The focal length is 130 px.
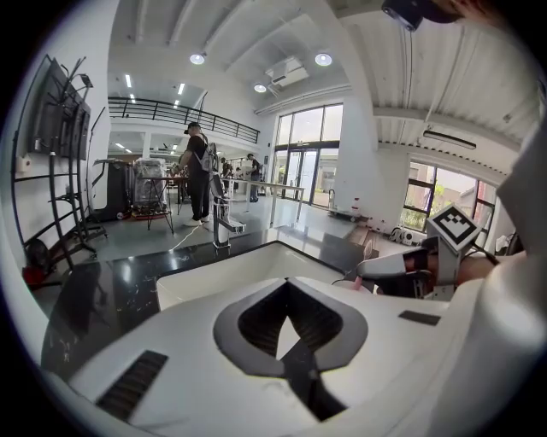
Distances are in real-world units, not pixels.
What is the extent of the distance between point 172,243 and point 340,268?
1.664m

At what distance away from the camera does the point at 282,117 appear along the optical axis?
15.902 ft

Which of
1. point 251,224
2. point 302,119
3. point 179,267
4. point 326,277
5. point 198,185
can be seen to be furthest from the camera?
point 302,119

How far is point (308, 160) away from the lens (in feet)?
14.678

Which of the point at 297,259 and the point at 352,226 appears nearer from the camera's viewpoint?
the point at 297,259

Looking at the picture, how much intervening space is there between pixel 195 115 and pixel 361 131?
18.112 feet

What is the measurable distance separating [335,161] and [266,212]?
2906mm

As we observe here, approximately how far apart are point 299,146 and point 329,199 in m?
2.404

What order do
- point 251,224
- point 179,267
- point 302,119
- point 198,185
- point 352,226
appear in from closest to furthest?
point 179,267 → point 198,185 → point 251,224 → point 352,226 → point 302,119

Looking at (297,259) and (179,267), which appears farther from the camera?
(297,259)

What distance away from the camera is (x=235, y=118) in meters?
4.390

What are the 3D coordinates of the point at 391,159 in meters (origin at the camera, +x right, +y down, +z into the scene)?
(3.020, -1.537, 2.672)

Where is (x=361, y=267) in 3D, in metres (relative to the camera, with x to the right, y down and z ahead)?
(0.129, 0.082, 0.176)

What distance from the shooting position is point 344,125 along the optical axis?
332.7 cm

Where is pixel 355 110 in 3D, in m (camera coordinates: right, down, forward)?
(2.311, -3.264, 2.979)

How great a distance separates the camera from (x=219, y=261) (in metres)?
0.350

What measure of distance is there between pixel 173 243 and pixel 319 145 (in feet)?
15.710

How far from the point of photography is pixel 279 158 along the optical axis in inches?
204.97

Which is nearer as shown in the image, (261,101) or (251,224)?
(251,224)

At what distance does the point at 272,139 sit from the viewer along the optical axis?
496.3 centimetres

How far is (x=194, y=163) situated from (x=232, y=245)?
5.401ft

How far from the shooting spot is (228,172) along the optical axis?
4087 mm

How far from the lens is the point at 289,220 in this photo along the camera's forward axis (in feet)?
8.694
